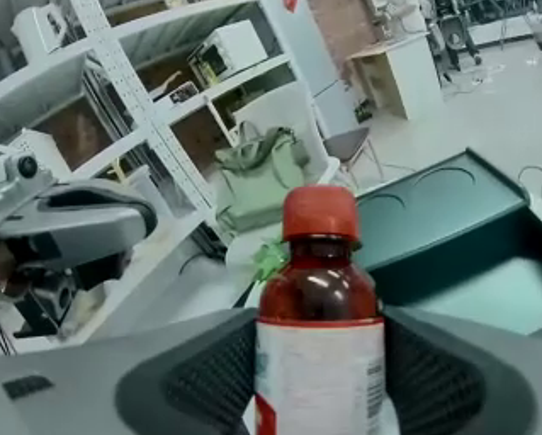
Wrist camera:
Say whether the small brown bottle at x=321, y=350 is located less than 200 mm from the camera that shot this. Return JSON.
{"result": true}

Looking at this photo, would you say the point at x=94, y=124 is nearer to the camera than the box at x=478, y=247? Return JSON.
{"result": false}

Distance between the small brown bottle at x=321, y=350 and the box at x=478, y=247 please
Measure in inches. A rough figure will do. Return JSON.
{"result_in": 10}

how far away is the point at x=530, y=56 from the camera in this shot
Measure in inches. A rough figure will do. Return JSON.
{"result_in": 67}

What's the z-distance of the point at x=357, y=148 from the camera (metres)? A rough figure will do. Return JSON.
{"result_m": 1.30}

